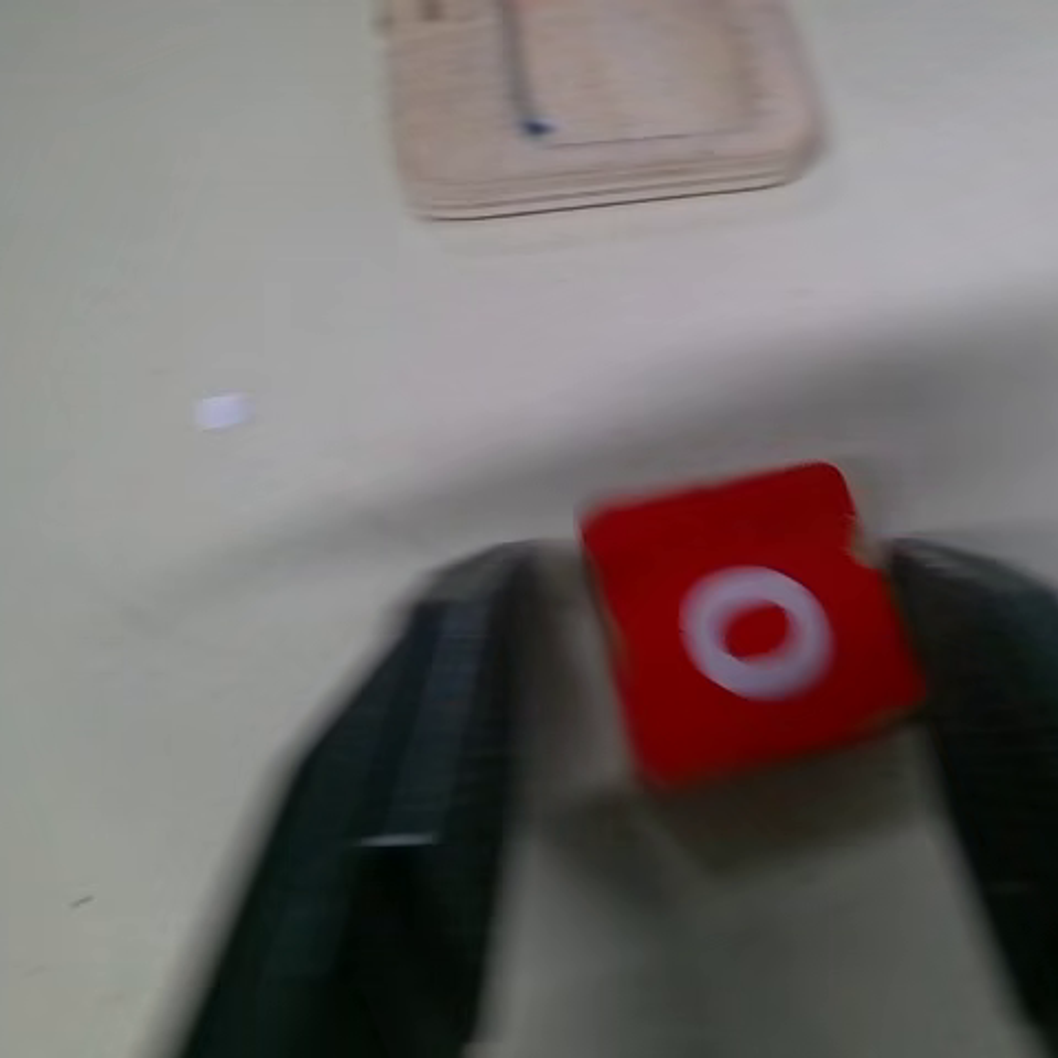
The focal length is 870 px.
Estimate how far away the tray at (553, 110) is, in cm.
13.3
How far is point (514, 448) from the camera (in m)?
0.112
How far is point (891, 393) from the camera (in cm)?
11.7
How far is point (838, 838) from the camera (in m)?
0.095
